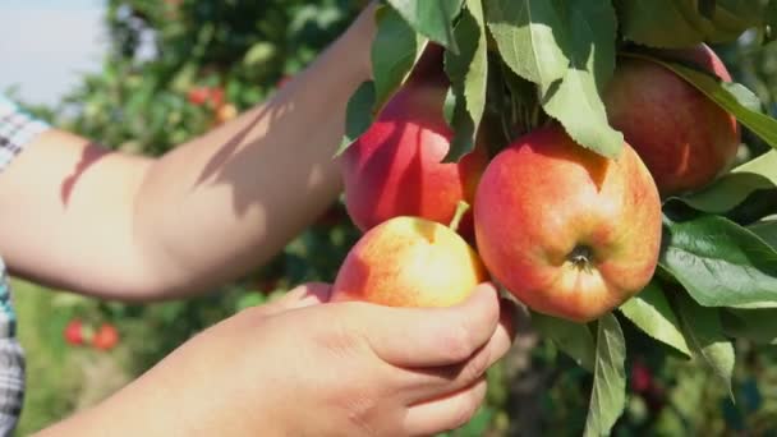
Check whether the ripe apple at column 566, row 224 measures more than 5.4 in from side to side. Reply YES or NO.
NO.
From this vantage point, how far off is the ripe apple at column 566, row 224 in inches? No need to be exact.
26
